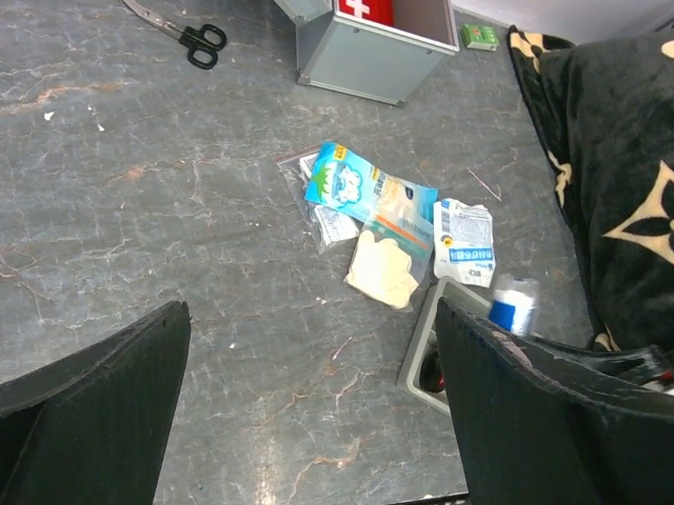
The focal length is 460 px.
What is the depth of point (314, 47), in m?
0.516
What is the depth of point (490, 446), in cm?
10.2
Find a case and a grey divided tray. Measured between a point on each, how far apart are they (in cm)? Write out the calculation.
Case: pixel (370, 60), depth ≈ 53.1 cm
Grey divided tray: pixel (419, 344), depth ≈ 49.3 cm
Difference across the image ≈ 32.9 cm
Depth difference = 53.1 - 49.3 = 3.8 cm
Distance = √(difference across the image² + depth difference²) = √(32.9² + 3.8²) = 33.1 cm
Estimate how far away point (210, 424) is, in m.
0.421
